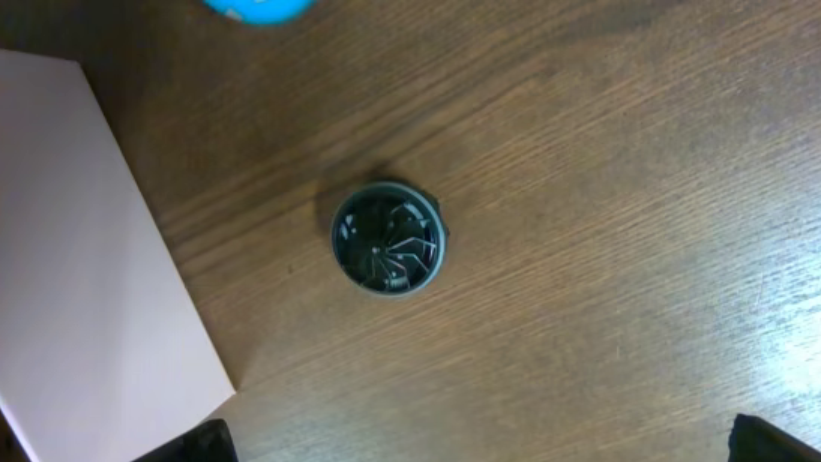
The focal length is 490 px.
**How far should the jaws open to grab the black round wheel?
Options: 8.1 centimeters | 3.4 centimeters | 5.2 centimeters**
5.2 centimeters

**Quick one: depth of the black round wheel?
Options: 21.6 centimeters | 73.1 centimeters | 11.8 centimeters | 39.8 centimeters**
21.6 centimeters

